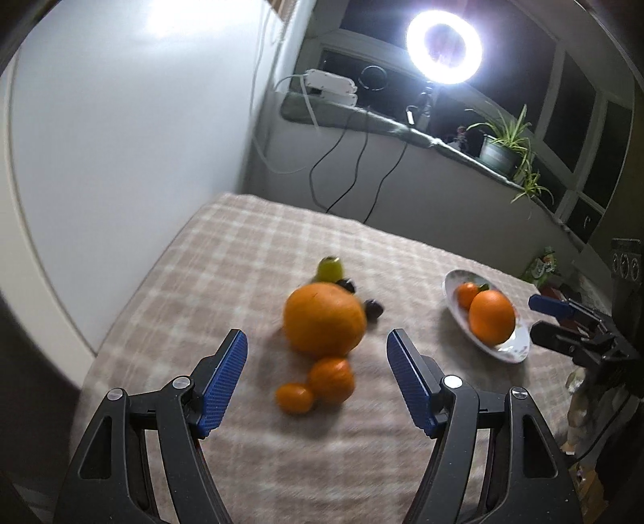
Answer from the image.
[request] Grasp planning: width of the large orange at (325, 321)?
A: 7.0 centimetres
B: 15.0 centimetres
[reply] A: 7.0 centimetres
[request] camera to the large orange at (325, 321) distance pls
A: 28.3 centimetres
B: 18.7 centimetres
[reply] B: 18.7 centimetres
